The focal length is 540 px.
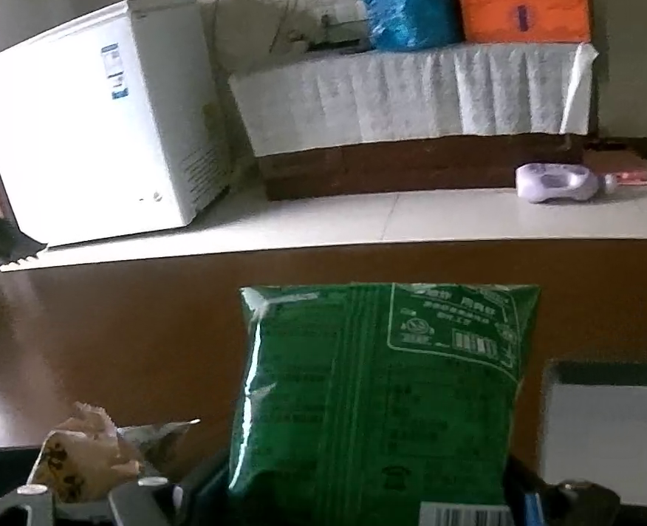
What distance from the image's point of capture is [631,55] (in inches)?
75.32

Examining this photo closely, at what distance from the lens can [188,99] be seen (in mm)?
2125

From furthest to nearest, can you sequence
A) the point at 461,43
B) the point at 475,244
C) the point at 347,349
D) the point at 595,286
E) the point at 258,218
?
the point at 258,218
the point at 461,43
the point at 475,244
the point at 595,286
the point at 347,349

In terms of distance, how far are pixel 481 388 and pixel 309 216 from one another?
1880 mm

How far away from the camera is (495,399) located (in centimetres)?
11.0

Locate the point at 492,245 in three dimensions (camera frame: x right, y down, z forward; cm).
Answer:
(15.5, -1.8, 49.5)

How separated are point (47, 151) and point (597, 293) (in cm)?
220.6

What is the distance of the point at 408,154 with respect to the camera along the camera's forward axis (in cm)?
196.7

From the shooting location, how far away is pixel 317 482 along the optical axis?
0.336 ft

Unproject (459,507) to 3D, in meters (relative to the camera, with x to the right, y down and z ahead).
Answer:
(0.026, 0.047, 0.097)

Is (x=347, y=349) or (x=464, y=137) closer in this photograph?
(x=347, y=349)

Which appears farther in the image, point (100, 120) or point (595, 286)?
point (100, 120)

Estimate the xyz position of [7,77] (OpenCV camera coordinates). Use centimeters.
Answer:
(-130.7, -79.8, 192.5)

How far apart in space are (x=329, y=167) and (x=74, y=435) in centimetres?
196.3

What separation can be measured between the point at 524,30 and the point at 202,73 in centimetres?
131.4

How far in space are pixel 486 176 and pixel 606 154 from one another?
538 mm

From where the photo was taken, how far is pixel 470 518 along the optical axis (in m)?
0.10

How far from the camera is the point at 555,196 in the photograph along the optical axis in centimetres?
171.7

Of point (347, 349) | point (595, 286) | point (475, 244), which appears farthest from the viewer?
point (475, 244)

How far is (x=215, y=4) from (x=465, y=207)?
1.47 meters

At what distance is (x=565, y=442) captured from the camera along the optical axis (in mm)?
252

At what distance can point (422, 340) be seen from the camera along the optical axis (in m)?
0.12
